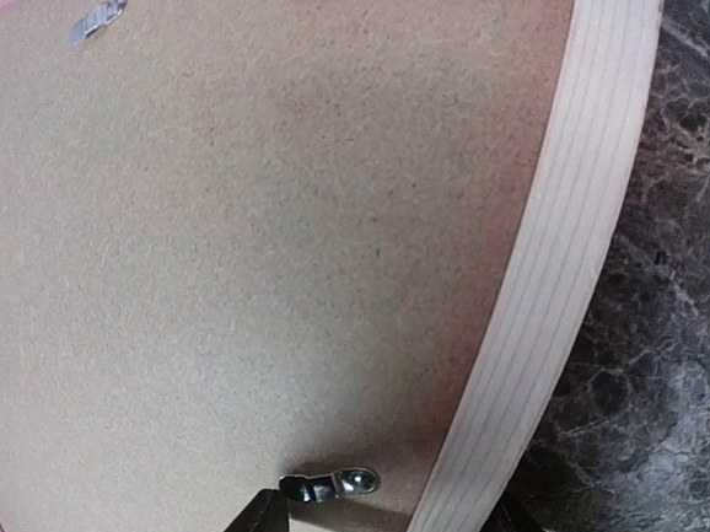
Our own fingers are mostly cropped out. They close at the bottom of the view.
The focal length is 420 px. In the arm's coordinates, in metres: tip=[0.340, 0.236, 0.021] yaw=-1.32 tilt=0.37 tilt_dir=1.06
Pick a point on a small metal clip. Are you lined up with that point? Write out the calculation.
Small metal clip: at (339, 484)
Where the gripper would land: (385, 506)
Gap right in the picture ~ -0.011 m
Gap up in the picture ~ 0.005 m
Picture right, in the arm's axes = (cos(yaw), sin(yaw)) = (cos(-1.32), sin(-1.32)) = (0.248, -0.969)
Picture up, in the arm's axes = (-sin(yaw), cos(yaw)) = (0.969, 0.248)
Move = gap right * picture right + gap up * picture up = -0.011 * (0.248, -0.969) + 0.005 * (0.969, 0.248) = (0.002, 0.012) m
Target = tip + move = (0.340, 0.236) + (0.002, 0.012) = (0.342, 0.248) m
Length of the move = sqrt(0.002**2 + 0.012**2) = 0.012 m
Lined up (within 0.02 m)? 0.012 < 0.02, so yes
